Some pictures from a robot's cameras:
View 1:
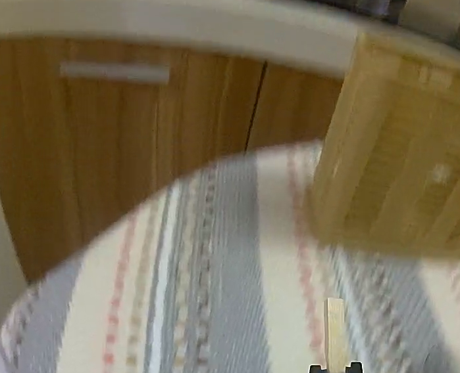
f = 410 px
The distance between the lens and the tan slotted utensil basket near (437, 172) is 239 mm.
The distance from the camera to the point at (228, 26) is 406 mm.
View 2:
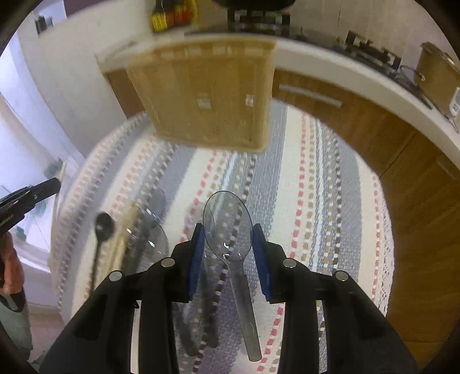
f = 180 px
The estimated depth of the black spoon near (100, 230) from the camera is 194 mm.
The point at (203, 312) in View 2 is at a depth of 149 mm.
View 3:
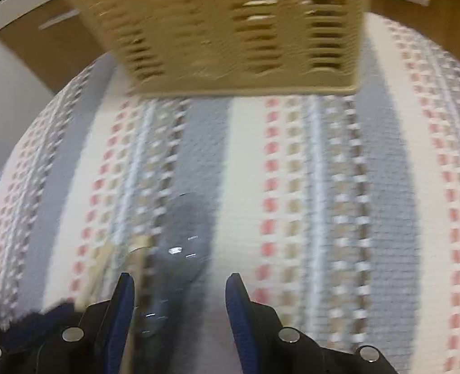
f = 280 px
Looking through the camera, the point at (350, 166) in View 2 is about 215 mm away.
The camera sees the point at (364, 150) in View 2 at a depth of 355 mm.
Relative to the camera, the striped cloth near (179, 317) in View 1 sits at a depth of 230 mm.
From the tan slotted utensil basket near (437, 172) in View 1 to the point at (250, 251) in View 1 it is 138 mm.
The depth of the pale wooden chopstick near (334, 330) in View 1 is 126 mm.
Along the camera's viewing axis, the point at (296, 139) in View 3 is 177 mm out.
